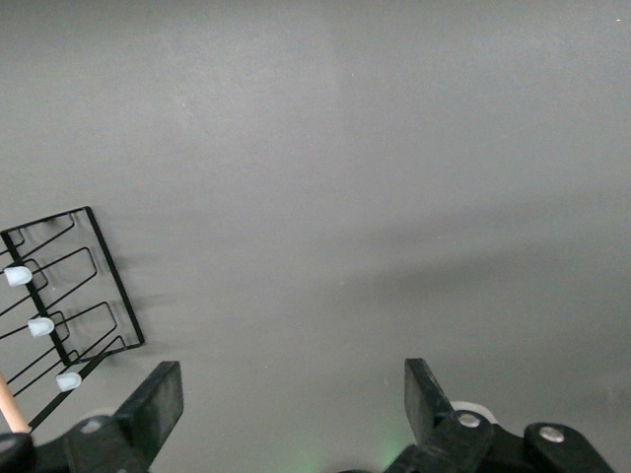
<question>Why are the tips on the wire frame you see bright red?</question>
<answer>They aren't red; they're white.</answer>
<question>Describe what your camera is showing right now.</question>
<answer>A mostly bare grey surface with a black wire rack with white tips at the left, part of a light wooden rod beside it, and dark gripper fingers along the bottom edge.</answer>
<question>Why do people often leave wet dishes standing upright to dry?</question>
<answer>Standing them upright lets the water drain off and air reach both sides.</answer>
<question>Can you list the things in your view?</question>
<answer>A wire rack, a wooden rod, a grey surface and my gripper fingers.</answer>
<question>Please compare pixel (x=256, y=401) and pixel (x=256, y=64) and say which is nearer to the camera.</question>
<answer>pixel (x=256, y=64)</answer>
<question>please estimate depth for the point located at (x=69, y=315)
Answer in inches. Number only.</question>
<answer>22.8</answer>
